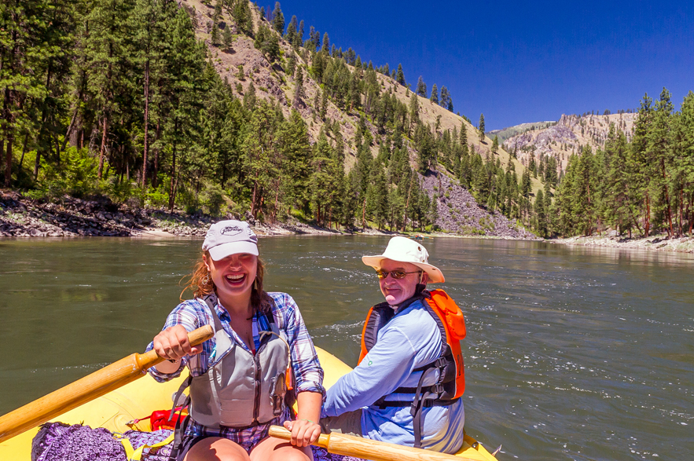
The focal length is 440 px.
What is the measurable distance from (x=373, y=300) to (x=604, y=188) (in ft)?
194

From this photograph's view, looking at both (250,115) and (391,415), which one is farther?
(250,115)

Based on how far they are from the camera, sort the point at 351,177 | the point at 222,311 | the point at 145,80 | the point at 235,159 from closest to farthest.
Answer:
1. the point at 222,311
2. the point at 145,80
3. the point at 235,159
4. the point at 351,177

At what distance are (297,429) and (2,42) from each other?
26.2 m

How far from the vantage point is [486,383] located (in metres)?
6.28

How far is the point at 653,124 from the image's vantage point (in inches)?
1834

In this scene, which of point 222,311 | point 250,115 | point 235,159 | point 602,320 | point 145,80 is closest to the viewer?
point 222,311

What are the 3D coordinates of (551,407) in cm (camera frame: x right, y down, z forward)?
(248, 216, 542)

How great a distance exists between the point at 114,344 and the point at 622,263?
2634 cm

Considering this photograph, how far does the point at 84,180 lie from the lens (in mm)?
26807

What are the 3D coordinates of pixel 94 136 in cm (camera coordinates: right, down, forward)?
(-1970, -737, 3411)

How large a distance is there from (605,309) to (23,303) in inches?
524

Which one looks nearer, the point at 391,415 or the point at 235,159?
the point at 391,415

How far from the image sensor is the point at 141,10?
2949cm

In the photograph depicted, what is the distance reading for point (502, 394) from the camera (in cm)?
588

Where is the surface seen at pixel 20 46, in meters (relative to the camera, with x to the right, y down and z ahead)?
(-16.23, -9.15, 21.62)

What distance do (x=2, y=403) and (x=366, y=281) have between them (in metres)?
12.0

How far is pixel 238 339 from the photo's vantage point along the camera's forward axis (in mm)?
2529

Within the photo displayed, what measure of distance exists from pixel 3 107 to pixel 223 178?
2465 centimetres

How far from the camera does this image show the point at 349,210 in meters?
73.6

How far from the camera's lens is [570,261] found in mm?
26102

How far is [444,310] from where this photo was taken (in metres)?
3.09

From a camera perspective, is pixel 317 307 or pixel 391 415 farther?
pixel 317 307
